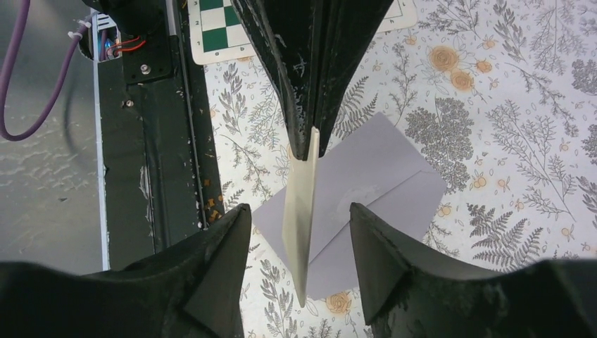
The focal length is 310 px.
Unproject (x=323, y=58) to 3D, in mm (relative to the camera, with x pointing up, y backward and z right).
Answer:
(37, -99, 7)

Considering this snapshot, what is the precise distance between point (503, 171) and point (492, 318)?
1.331 feet

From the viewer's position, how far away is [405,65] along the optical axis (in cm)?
42.3

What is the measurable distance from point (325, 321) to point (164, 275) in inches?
12.83

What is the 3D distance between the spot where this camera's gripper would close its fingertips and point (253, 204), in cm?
24.5

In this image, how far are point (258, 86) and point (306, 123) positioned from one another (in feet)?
1.081

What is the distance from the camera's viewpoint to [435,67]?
1.378 feet

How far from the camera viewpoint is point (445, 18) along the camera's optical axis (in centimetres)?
43.8

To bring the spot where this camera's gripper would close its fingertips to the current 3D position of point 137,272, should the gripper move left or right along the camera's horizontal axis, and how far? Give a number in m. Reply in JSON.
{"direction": "left", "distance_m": 0.036}

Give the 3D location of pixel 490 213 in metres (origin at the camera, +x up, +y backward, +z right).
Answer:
(-0.050, -0.368, 0.230)

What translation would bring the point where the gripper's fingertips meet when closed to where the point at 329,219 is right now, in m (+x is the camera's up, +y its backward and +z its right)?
(-0.039, -0.227, 0.036)

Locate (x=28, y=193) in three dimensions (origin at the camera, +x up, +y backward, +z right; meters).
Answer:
(-0.028, -0.403, -0.365)

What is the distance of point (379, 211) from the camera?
375 mm

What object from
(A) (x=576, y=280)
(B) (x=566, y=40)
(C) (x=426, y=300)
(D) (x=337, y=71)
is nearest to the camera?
(A) (x=576, y=280)

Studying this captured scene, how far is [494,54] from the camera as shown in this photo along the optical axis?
420 millimetres

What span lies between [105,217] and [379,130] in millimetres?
373

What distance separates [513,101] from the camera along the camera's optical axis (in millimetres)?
402

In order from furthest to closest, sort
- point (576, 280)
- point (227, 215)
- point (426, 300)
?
point (227, 215) → point (426, 300) → point (576, 280)

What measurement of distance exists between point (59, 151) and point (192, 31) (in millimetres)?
253

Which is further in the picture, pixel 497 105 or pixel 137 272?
pixel 497 105

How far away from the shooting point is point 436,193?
0.377 m

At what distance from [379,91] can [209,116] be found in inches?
9.34

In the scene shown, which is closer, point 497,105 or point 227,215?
point 227,215

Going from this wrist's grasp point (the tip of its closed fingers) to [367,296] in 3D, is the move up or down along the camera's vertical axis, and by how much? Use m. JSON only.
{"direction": "down", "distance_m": 0.029}

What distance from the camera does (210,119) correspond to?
0.421 metres

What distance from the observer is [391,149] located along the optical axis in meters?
0.394

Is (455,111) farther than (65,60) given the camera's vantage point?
No
